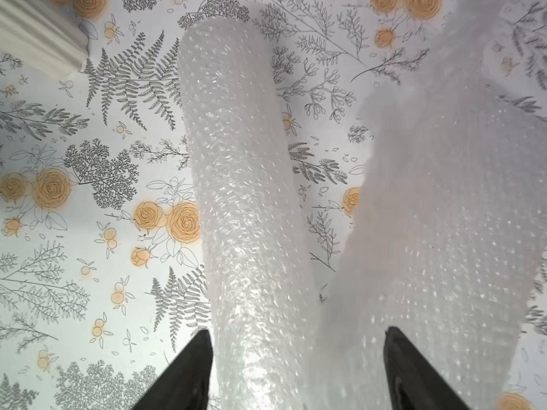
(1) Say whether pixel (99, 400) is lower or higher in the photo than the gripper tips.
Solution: lower
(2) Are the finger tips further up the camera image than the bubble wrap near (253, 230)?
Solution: no
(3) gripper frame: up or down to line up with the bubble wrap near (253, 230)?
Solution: down
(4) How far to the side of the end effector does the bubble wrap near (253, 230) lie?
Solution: left 0.032 m
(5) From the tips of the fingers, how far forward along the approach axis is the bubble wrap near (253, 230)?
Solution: roughly 0.099 m
